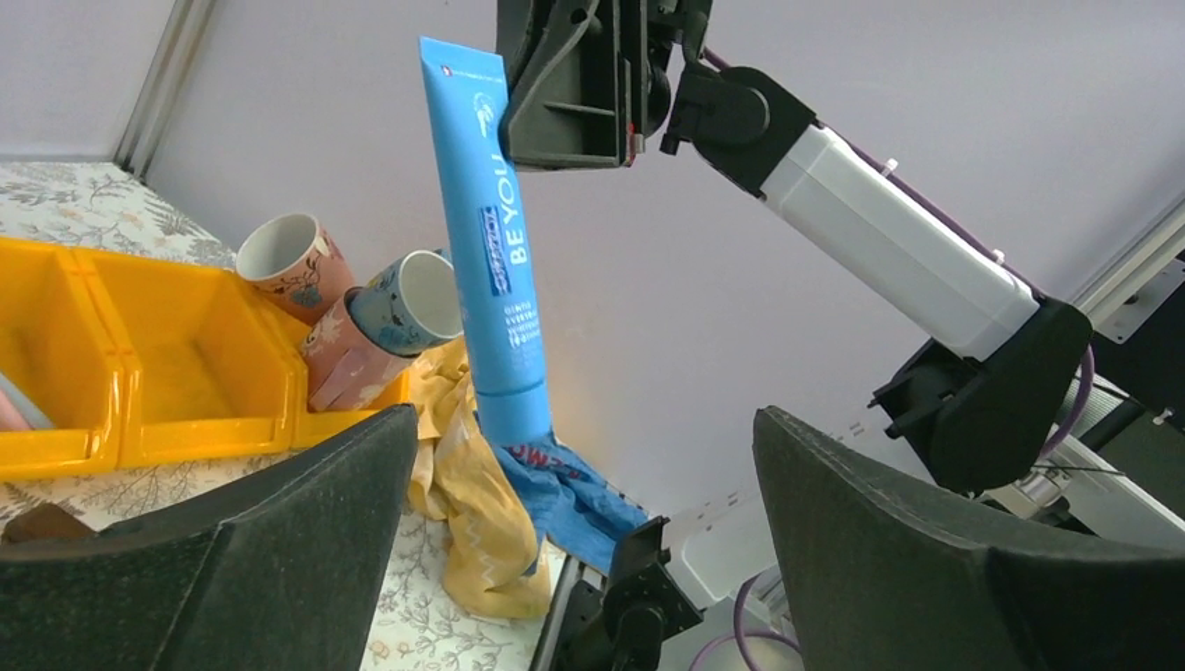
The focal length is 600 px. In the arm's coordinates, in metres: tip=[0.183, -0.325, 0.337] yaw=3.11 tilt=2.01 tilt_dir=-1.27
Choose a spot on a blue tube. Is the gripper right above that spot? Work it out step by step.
Blue tube: pixel (463, 70)
Where the gripper would land: below the picture
Offset right in the picture ~ -0.087 m
Offset up in the picture ~ 0.096 m
Picture right, in the arm's axes = (cos(yaw), sin(yaw)) = (cos(3.11), sin(3.11)) = (-1.000, 0.032)
Picture up, in the arm's axes = (-sin(yaw), cos(yaw)) = (-0.032, -1.000)
Move = offset right * picture right + offset up * picture up = -0.087 * (-1.000, 0.032) + 0.096 * (-0.032, -1.000) = (0.084, -0.099) m
Target = tip + move = (0.183, -0.325) + (0.084, -0.099) = (0.267, -0.424) m
Distance to move = sqrt(0.084**2 + (-0.099)**2) = 0.130 m
Lined up (within 0.02 m)? 0.130 >= 0.02, so no
